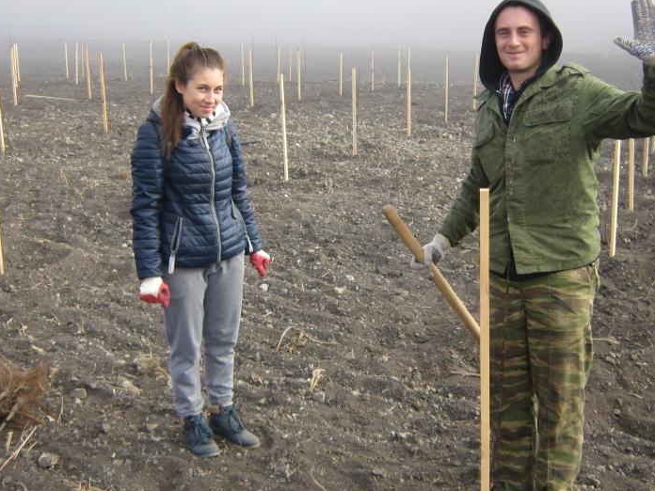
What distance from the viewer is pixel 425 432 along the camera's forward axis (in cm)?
325

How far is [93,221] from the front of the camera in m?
6.37

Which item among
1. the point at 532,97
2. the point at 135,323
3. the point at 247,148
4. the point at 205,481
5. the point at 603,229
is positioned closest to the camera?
the point at 532,97

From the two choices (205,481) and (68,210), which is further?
(68,210)

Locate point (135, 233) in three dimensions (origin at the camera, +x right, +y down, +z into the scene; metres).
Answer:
(-0.67, -0.04, 2.70)

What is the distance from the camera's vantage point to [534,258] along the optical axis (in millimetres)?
2324

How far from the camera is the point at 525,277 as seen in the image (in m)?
2.39

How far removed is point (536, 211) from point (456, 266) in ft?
10.7

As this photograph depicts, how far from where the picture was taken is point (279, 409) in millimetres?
3450

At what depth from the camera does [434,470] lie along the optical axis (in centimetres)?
291

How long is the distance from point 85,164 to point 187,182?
605 cm

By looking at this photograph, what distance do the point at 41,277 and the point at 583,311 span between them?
12.6ft

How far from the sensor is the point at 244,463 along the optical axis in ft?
9.73

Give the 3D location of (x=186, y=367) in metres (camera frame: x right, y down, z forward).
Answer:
(-0.53, 0.46, 2.91)

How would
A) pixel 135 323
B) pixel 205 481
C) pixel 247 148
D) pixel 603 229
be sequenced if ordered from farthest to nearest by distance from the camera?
1. pixel 247 148
2. pixel 603 229
3. pixel 135 323
4. pixel 205 481

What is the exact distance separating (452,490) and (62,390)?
1.88 metres

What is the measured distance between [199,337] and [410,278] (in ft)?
8.67

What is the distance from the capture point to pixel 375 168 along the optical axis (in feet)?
28.7

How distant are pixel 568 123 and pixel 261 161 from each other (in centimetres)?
672

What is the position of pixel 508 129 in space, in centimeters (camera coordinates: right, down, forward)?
(58, -37, 241)

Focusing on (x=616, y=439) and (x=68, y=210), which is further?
(x=68, y=210)

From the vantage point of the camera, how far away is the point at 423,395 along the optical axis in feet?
11.8

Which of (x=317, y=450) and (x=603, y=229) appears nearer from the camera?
(x=317, y=450)
